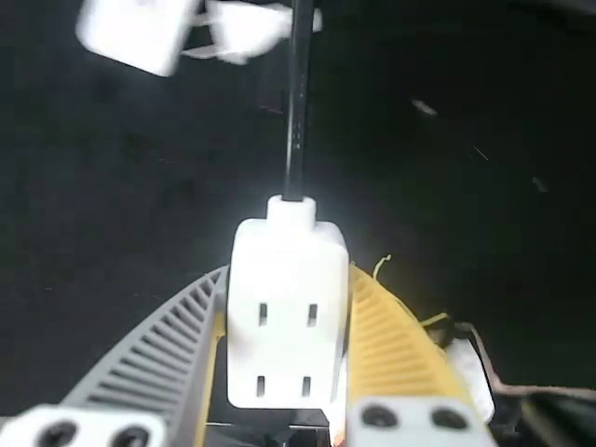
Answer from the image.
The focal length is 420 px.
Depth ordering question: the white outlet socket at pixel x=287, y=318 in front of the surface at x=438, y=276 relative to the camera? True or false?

true

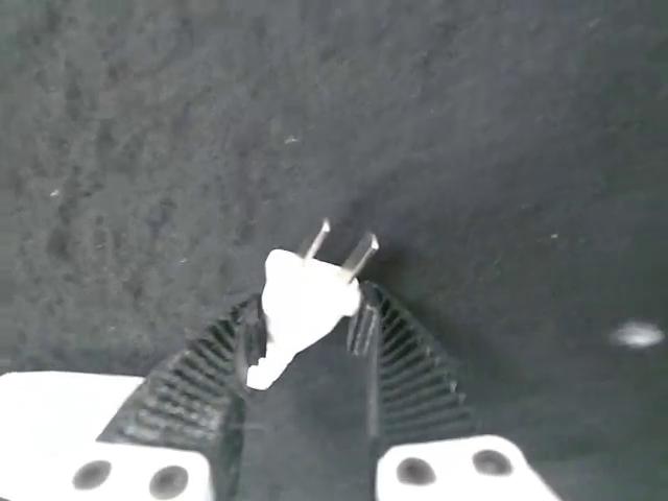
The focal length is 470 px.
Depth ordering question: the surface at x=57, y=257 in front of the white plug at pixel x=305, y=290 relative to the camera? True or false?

false

